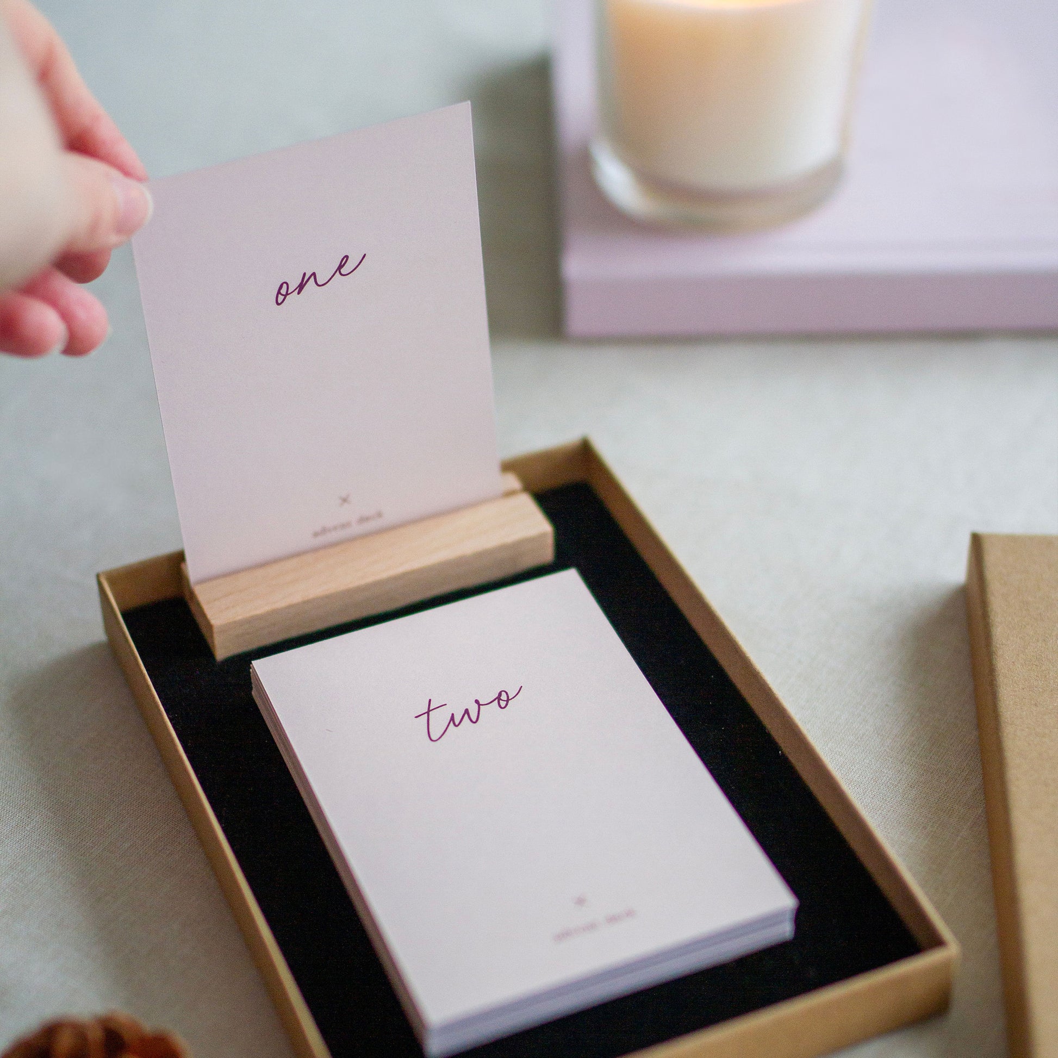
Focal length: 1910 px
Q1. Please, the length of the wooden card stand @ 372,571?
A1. 0.080 meters.

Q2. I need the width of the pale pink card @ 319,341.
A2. 0.073 meters.

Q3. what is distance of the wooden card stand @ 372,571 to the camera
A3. 0.415 meters.

